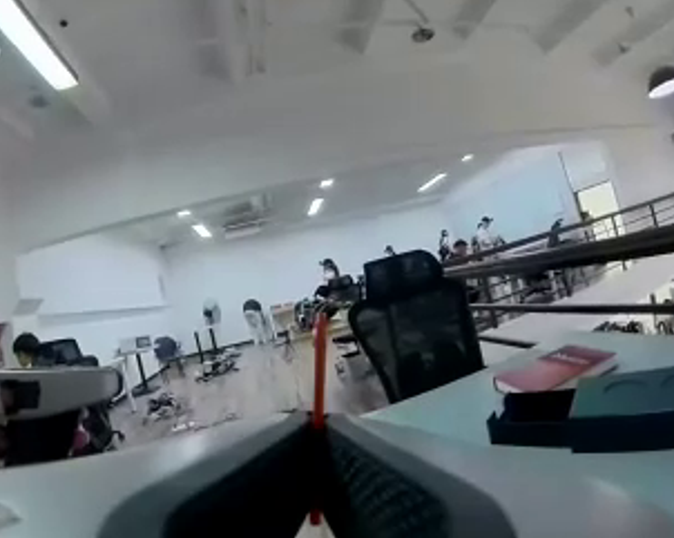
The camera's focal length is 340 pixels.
The depth of the surface at (117,148) is 3.0 m.
The surface at (72,213) has a depth from the camera of 2.9 m.
Measured point to point, the surface at (322,112) and the surface at (79,389) are 3.7 m apart.
The surface at (469,434) and the surface at (235,311) sit about 4.7 m from each other.
The distance from the camera to the surface at (79,389) is 0.2 m.
The camera is separated from the surface at (469,434) by 0.6 m.
